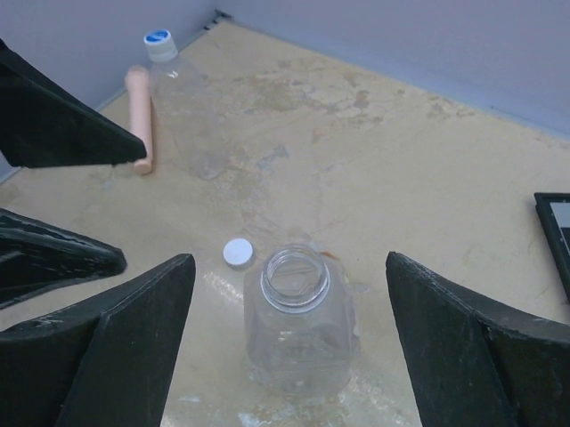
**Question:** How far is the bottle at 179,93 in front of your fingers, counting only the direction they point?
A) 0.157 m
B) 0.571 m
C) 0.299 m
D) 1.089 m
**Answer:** C) 0.299 m

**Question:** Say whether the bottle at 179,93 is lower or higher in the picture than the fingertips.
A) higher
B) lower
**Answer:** A) higher

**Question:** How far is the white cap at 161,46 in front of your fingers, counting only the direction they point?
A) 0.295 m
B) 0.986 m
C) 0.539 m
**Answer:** A) 0.295 m

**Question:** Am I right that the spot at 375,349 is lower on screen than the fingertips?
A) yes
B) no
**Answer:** A) yes

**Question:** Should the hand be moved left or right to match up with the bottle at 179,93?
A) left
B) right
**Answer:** A) left

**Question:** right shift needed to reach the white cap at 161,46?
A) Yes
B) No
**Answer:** B) No

